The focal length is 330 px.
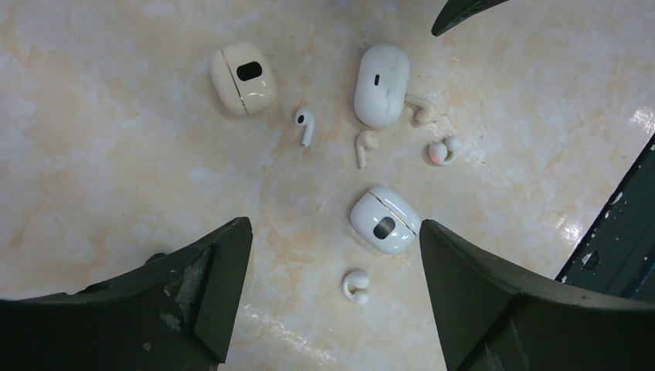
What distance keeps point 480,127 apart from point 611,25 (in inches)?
6.19

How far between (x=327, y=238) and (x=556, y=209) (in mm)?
211

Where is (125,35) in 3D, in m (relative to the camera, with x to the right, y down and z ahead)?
(-0.165, -0.119, 0.263)

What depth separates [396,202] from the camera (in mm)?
266

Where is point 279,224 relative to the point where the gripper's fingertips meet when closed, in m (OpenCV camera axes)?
(-0.045, 0.013, 0.129)

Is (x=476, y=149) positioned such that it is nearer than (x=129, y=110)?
No

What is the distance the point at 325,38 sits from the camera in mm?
278

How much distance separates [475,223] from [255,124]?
20.8 cm

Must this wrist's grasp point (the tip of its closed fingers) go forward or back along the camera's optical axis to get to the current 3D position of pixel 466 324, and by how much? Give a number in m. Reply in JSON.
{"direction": "back", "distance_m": 0.056}

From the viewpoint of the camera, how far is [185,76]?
268 millimetres

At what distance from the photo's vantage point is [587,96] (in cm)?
30.2

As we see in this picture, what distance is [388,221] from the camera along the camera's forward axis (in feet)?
0.86

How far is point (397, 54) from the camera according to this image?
261mm

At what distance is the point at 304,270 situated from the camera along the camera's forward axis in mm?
281

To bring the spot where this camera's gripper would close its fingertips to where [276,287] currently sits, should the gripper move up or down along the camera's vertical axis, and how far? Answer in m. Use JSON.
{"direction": "down", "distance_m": 0.066}

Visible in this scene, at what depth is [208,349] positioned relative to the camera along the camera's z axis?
0.10 metres

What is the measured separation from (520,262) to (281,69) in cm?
27.0

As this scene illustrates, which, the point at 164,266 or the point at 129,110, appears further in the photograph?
the point at 129,110

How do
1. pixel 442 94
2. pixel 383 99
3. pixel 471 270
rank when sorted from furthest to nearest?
1. pixel 442 94
2. pixel 383 99
3. pixel 471 270

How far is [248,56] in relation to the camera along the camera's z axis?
25.1 cm

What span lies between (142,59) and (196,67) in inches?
1.68

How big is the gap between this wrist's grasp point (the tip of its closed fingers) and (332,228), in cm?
13.4

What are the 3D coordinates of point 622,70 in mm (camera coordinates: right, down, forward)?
(268, -106, 305)

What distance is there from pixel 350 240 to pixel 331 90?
127 mm

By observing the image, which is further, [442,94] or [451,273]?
[442,94]

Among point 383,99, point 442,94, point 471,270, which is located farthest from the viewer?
point 442,94

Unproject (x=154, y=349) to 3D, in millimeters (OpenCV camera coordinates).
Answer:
(-40, 37, 74)
